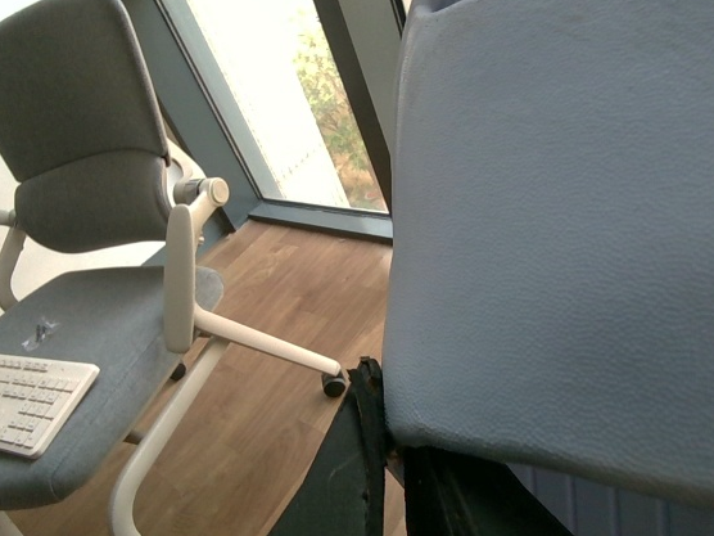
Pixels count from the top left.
From the lens, the spot at column 49, row 441 is about 582 millimetres away.
From the lens, the spot at column 568, row 351 is about 64 millimetres away.
In the real scene, the spot at column 73, row 354 and the spot at column 692, row 180 are separated by 788 millimetres, point to point.
The spot at column 552, row 368 has a depth from the camera of 65 millimetres.
Of the two, the spot at column 73, row 354 and the spot at column 470, row 354, the farther is the spot at column 73, row 354.
The segment joining the spot at column 552, row 368 and the spot at column 49, row 441 has a length of 670 millimetres.
